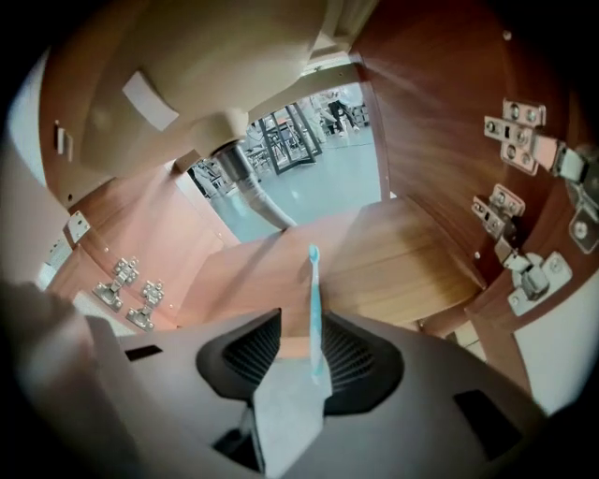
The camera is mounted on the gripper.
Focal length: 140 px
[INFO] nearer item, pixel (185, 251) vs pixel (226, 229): Pixel (185, 251)
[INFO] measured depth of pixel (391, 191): 307 mm
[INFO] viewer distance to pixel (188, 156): 321 mm
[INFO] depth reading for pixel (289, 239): 292 mm
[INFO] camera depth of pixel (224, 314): 213 mm
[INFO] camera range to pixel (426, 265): 140 mm
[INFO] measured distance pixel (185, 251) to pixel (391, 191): 564 mm
